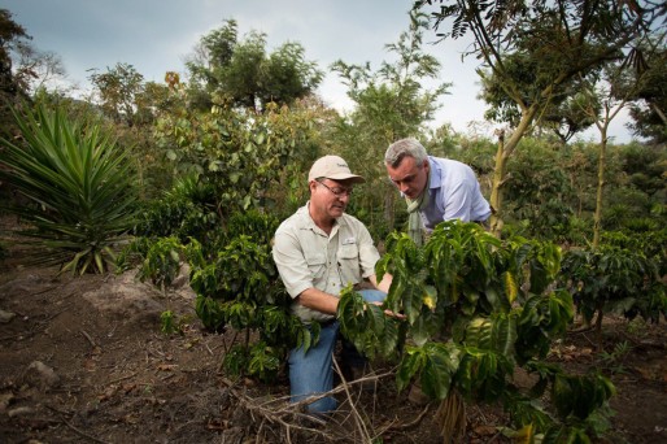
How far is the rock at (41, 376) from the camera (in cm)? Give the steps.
Endpoints: (22, 378), (60, 378)
True size ~ 27.0 cm
Size in the image = 60 - 22 = 38 px
Focal length ~ 420 px
Distance from the camera = focal length * true size / size in the image = 420 * 27.0 / 38 = 298.4 cm
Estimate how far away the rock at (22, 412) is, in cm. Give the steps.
Endpoints: (7, 413), (34, 408)
True size ~ 16.9 cm
Size in the image = sqrt((34 - 7)**2 + (413 - 408)**2) = 27 px
Distance from the camera = focal length * true size / size in the image = 420 * 16.9 / 27 = 262.9 cm
